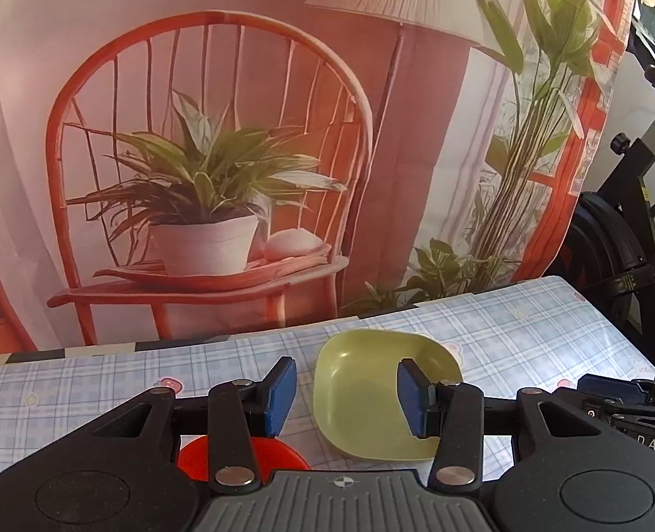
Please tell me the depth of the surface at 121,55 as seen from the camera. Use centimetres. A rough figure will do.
Around 30 cm.

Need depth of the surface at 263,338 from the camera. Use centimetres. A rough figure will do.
Approximately 41 cm.

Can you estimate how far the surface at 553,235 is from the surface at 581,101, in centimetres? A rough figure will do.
Around 30 cm, point to point.

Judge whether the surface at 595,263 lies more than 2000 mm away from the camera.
No

